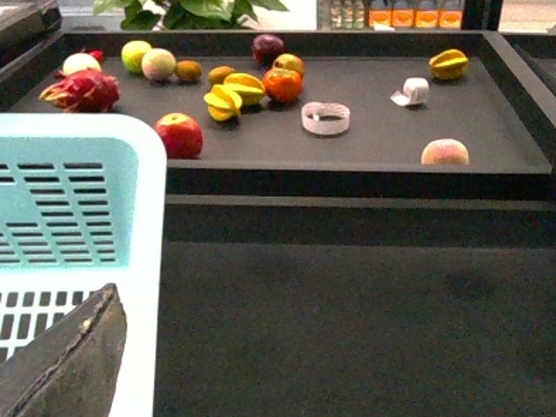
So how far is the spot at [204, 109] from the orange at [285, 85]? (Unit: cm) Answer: 18.2 cm.
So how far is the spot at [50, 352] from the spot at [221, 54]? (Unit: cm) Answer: 149.6 cm.
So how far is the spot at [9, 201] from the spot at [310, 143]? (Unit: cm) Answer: 72.4 cm.
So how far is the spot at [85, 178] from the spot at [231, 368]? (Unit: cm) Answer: 34.3 cm.
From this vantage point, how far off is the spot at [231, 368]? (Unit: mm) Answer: 655 mm.
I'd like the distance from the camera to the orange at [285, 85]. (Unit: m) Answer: 1.209 m.
